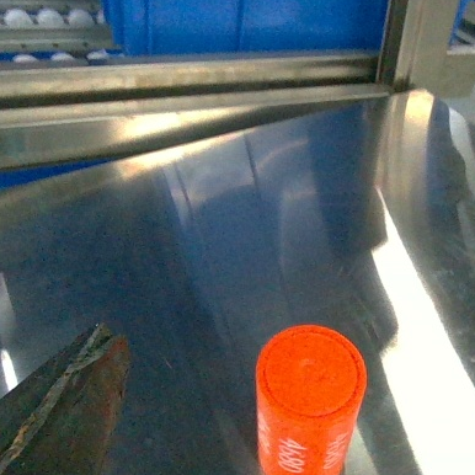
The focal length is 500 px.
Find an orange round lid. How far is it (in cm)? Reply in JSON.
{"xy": [311, 368], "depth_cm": 22.4}
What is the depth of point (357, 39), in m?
0.631
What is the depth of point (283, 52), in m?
0.576
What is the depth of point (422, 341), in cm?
34.2
